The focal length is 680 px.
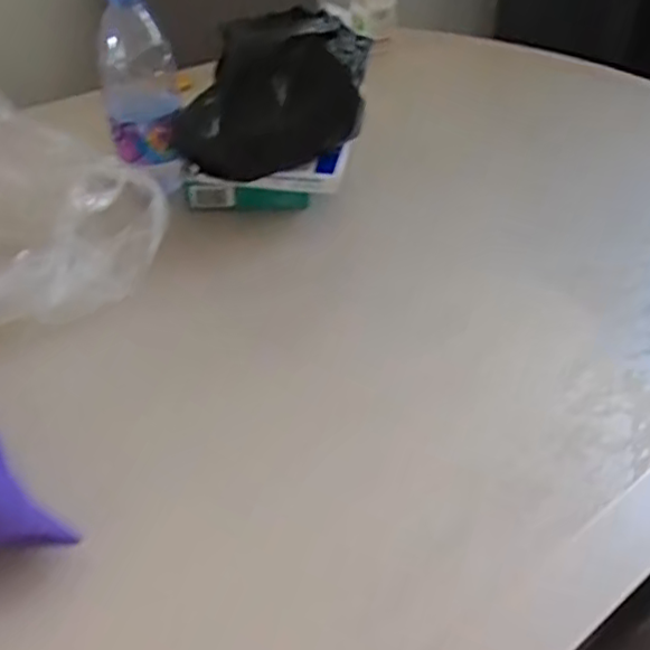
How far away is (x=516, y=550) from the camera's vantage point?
41.4 centimetres

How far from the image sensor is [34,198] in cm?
52.1

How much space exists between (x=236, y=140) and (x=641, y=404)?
390mm

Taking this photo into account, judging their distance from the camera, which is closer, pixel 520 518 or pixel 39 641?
pixel 39 641

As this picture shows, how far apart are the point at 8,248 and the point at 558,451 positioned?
415 millimetres

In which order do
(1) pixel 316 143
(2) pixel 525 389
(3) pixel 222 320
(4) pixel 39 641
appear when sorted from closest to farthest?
(4) pixel 39 641 < (2) pixel 525 389 < (3) pixel 222 320 < (1) pixel 316 143

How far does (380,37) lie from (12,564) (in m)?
0.913

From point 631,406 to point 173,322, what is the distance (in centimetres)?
35.8

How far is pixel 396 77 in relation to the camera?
1075mm

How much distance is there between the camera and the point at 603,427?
456 mm

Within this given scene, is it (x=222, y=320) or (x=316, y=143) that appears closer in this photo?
(x=222, y=320)

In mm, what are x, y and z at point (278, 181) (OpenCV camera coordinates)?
(-44, -133, 630)

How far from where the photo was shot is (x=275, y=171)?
0.627 m

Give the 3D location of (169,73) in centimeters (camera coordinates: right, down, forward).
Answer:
(-14.6, -23.6, 63.7)

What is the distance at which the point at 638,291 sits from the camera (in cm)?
57.9

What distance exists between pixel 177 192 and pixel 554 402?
1.302 feet

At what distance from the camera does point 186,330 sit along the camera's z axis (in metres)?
0.570

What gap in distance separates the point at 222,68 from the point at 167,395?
288mm

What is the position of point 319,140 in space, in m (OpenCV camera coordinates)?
(-0.005, -0.177, 0.651)

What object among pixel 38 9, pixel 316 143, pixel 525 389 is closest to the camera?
pixel 525 389

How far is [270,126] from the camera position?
0.605 meters

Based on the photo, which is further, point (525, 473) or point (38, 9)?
point (38, 9)

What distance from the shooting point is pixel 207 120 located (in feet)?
1.913
